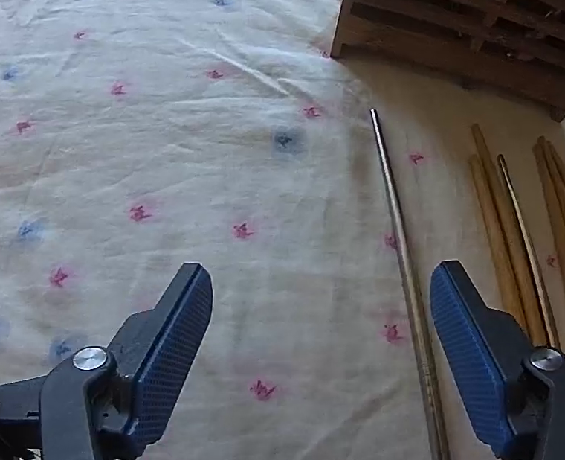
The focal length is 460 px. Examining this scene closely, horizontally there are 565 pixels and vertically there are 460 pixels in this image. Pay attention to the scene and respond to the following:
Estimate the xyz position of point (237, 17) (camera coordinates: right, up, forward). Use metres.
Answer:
(-0.025, 0.111, 0.223)

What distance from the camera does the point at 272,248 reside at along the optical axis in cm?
16.8

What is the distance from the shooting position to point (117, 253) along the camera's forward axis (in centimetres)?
15.8

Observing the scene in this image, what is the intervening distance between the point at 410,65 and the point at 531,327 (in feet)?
0.48

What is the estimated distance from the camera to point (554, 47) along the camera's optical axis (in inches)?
7.29

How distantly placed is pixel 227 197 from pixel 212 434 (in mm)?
87

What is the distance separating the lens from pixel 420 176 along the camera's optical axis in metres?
0.19

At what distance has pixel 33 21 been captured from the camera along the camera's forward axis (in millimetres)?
205

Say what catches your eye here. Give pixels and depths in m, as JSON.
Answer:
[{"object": "flowered tablecloth", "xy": [79, 111], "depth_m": 0.183}, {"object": "metal chopstick", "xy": [398, 222], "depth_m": 0.179}]

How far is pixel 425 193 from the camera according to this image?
18.8cm

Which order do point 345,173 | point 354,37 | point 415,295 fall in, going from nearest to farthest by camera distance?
point 415,295, point 345,173, point 354,37

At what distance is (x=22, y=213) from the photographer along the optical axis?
158 mm

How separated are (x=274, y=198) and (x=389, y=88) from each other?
0.09 metres

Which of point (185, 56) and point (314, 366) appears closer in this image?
point (314, 366)

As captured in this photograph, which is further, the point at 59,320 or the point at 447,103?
the point at 447,103

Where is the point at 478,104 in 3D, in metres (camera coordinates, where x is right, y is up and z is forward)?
(0.102, 0.063, 0.218)

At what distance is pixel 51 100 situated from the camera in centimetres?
18.3

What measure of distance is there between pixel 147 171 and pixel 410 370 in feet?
0.40
